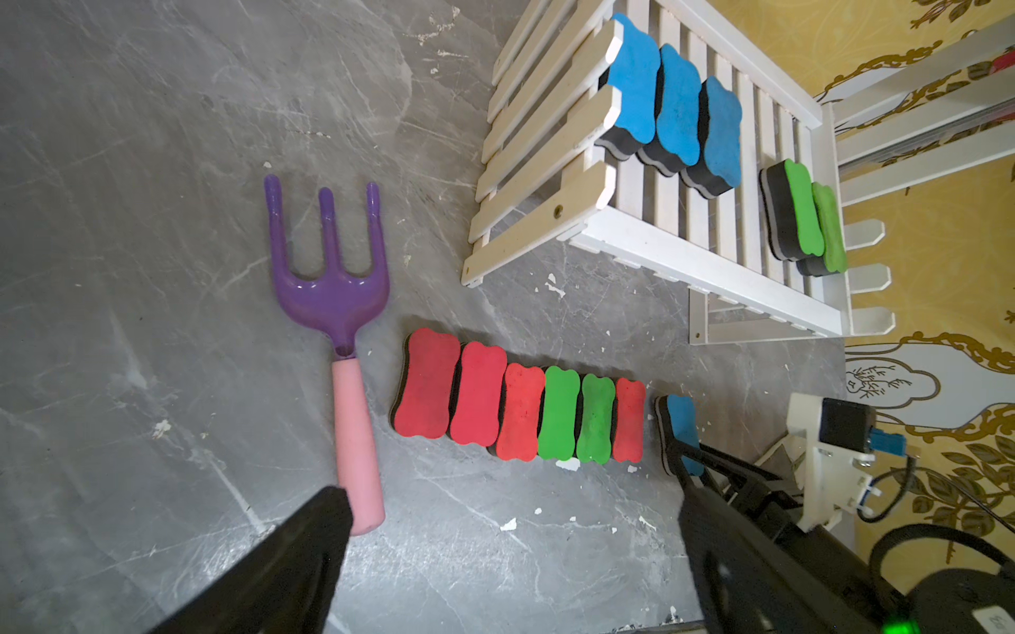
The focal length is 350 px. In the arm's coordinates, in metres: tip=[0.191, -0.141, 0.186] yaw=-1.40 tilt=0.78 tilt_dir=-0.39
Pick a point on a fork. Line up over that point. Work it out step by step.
Fork: at (329, 286)
Going straight down, the gripper lands at: (394, 427)
Offset right in the image ~ -0.046 m
Offset up in the image ~ 0.089 m
Image right, in the arm's axes = (cos(yaw), sin(yaw)) = (cos(-1.40), sin(-1.40)) = (0.170, -0.985)
Image up, in the arm's axes = (-sin(yaw), cos(yaw)) = (0.985, 0.170)
Move = offset right * image right + offset up * image up = -0.046 * (0.170, -0.985) + 0.089 * (0.985, 0.170) = (0.080, 0.060) m
Target = tip + move = (0.191, -0.141) + (0.080, 0.060) = (0.271, -0.081) m
Length of the move = sqrt(0.080**2 + 0.060**2) = 0.100 m
Lined up already (within 0.02 m)? 0.100 >= 0.02, so no
